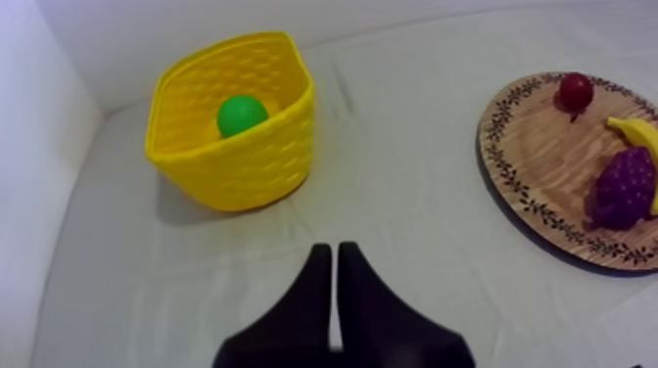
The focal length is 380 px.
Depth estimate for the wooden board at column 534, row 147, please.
approx. 41.1 cm
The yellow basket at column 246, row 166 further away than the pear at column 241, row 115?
nope
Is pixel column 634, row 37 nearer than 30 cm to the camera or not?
nope
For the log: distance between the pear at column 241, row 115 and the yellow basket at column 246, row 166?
approx. 11.7 cm
